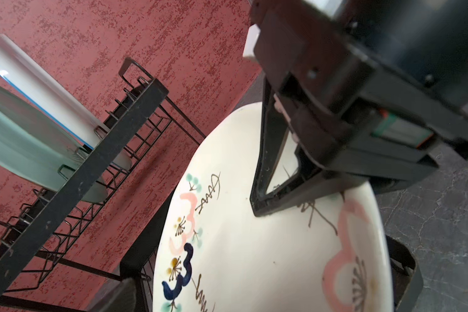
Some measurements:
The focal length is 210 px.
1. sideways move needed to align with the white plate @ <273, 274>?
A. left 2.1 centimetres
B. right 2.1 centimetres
B
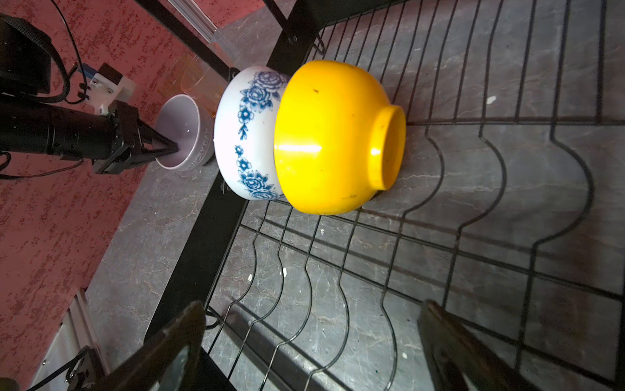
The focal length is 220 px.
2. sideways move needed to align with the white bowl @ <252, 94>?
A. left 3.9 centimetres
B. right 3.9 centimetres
A
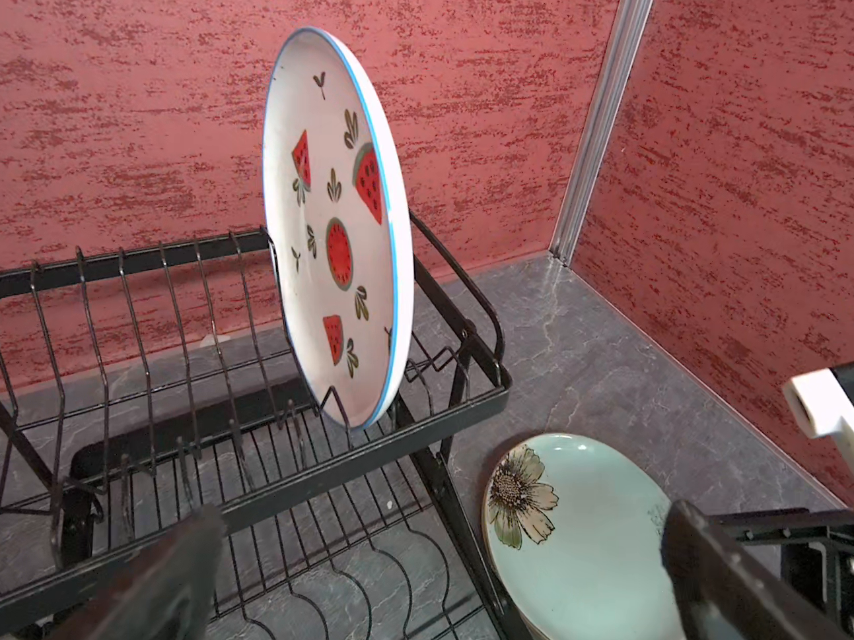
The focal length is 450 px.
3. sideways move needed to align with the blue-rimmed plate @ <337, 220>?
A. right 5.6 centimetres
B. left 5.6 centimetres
B
